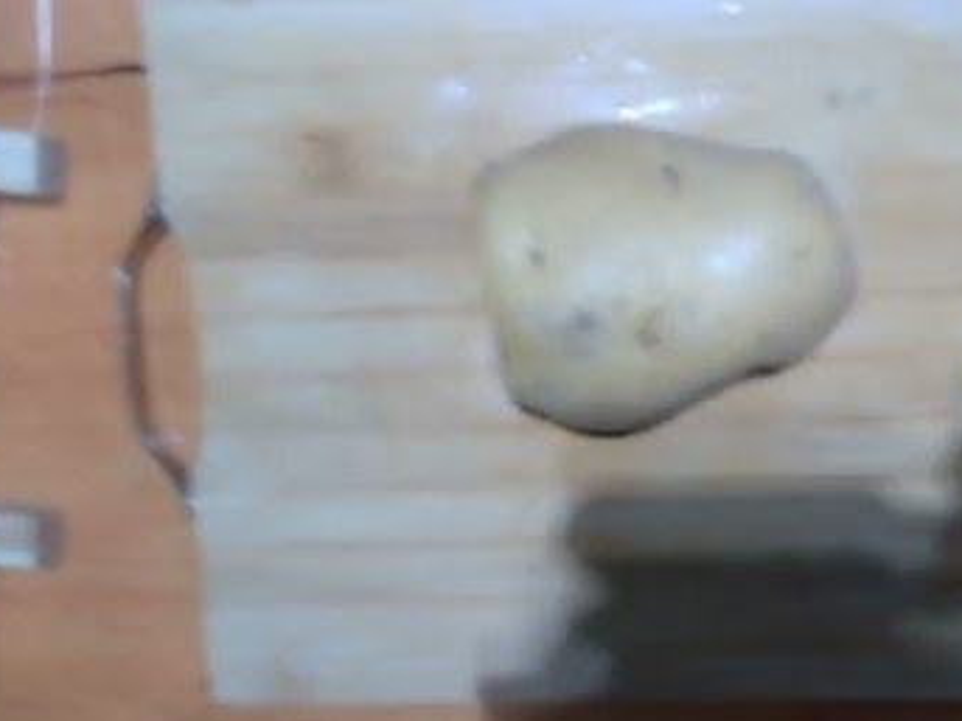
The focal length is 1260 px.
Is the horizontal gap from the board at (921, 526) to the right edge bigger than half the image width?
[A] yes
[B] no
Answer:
[B]
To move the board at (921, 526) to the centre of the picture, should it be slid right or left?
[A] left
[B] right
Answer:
[A]
